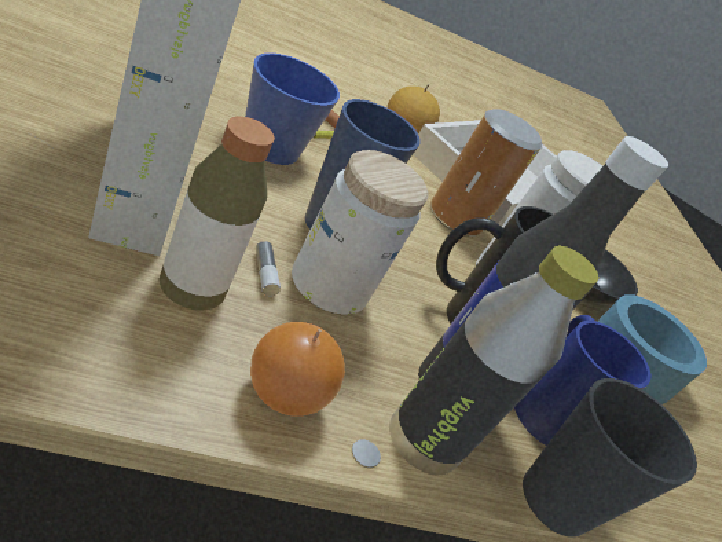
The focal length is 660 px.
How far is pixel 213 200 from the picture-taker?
1.348 ft

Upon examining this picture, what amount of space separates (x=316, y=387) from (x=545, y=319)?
0.142 m

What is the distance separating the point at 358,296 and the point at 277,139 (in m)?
0.204

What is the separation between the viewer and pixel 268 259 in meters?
0.523

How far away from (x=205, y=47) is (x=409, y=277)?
29.6 centimetres

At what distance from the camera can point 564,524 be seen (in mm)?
454

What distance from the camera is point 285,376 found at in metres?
0.401

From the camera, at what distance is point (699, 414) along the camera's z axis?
0.656 m

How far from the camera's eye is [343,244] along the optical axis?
1.588 feet

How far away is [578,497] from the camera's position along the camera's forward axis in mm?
434

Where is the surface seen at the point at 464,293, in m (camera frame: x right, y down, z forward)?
(0.090, 0.020, 0.578)

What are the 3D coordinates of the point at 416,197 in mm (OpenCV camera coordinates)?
(39, -53, 476)

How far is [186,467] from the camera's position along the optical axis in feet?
1.286

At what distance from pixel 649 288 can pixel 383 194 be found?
500 mm

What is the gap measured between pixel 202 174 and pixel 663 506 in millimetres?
441

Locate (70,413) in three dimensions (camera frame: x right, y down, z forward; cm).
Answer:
(-16.6, 8.2, 37.0)

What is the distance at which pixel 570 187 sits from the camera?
576 millimetres
